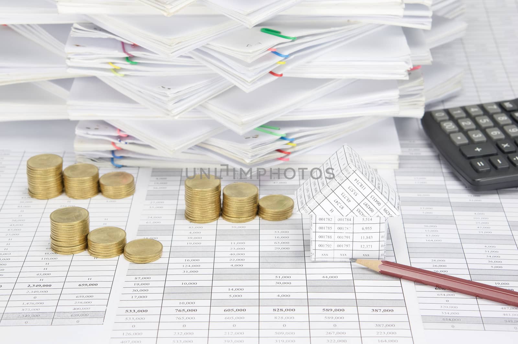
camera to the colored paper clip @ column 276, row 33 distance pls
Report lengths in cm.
I'd say 56.0cm.
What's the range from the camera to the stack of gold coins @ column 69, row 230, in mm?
544mm.
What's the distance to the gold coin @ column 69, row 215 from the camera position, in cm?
Looks like 55.2cm.
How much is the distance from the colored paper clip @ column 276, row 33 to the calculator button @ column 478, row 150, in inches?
Roughly 6.0in.
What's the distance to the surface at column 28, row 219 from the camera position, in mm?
It's about 575mm away.
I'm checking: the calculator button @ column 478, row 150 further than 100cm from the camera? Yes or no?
no
